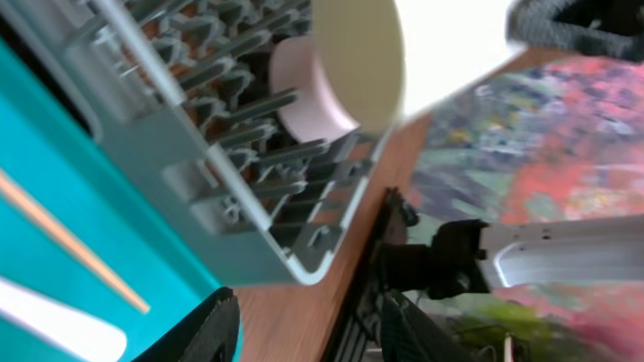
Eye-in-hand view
Say whether pixel (530, 242) is located less than 30 centimeters from the camera that shot this. no
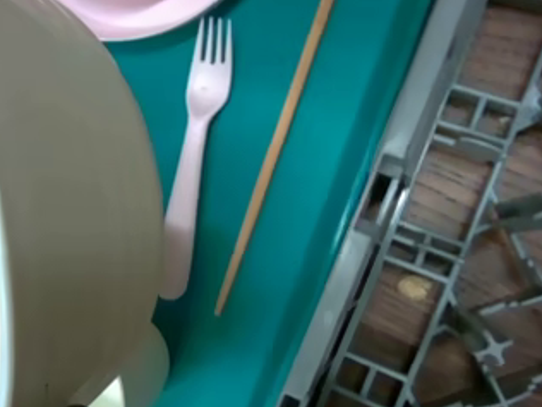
Say whether pixel (378, 193) is located less than 40 centimeters from the camera that shot this. yes
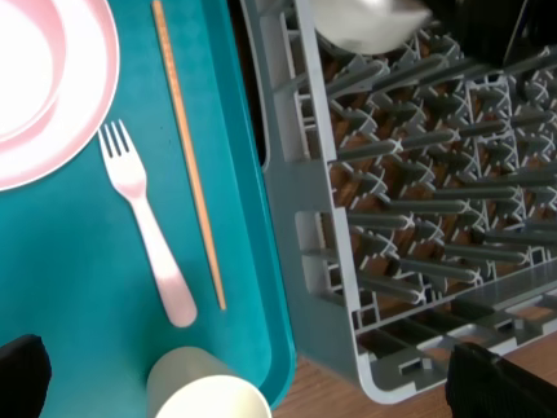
Say whether pixel (406, 251) is located less than 70 centimeters from the camera that shot this. yes
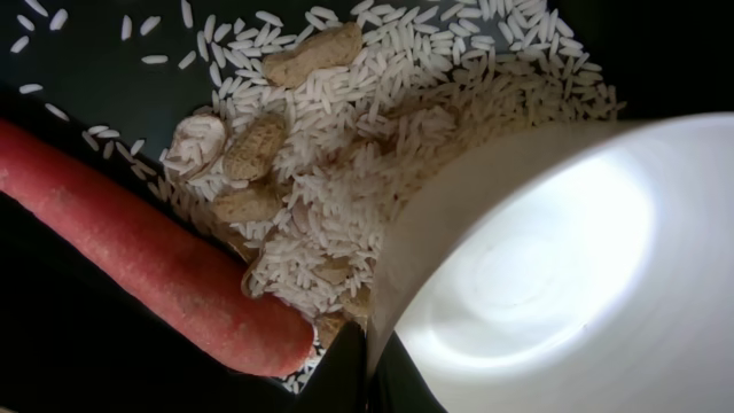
Say whether pixel (23, 188) is located less than 5.1 centimeters from the camera that shot this. no
